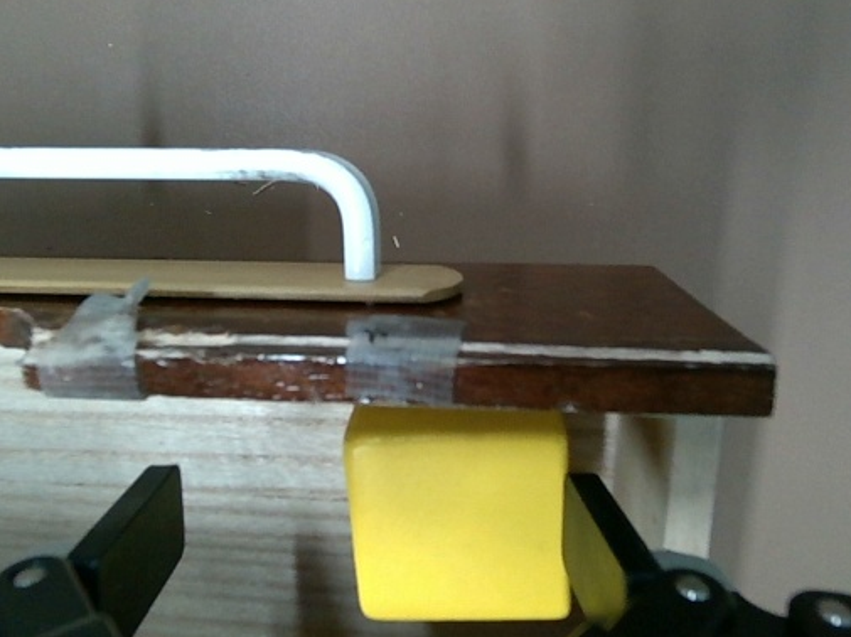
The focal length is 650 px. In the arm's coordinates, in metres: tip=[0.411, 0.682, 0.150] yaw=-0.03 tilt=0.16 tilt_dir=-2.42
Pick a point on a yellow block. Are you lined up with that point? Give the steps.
Yellow block: pixel (457, 489)
Going straight down, the gripper lands at: (379, 486)
Error right in the image: about 0.021 m
Error up in the image: about 0.011 m
Image right, in the arm's axes = (cos(yaw), sin(yaw)) = (cos(-0.03), sin(-0.03)) = (1.000, -0.030)
Image up, in the arm's axes = (-sin(yaw), cos(yaw)) = (0.030, 1.000)
Move = error right * image right + error up * image up = 0.021 * (1.000, -0.030) + 0.011 * (0.030, 1.000) = (0.021, 0.010) m
Target = tip + move = (0.411, 0.682) + (0.021, 0.010) = (0.432, 0.692) m
Length of the move = sqrt(0.021^2 + 0.010^2) = 0.023 m
Lined up (within 0.02 m)? 0.023 >= 0.02, so no
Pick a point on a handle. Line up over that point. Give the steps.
Handle: pixel (334, 174)
Going straight down, the gripper lands at: (379, 486)
Error right in the image: about -0.008 m
Error up in the image: about 0.078 m
Image right, in the arm's axes = (cos(yaw), sin(yaw)) = (cos(-0.03), sin(-0.03)) = (1.000, -0.030)
Image up, in the arm's axes = (-sin(yaw), cos(yaw)) = (0.030, 1.000)
Move = error right * image right + error up * image up = -0.008 * (1.000, -0.030) + 0.078 * (0.030, 1.000) = (-0.006, 0.078) m
Target = tip + move = (0.411, 0.682) + (-0.006, 0.078) = (0.405, 0.760) m
Length of the move = sqrt((-0.006)^2 + 0.078^2) = 0.078 m
Lined up before moving (within 0.02 m)? 0.078 >= 0.02, so no
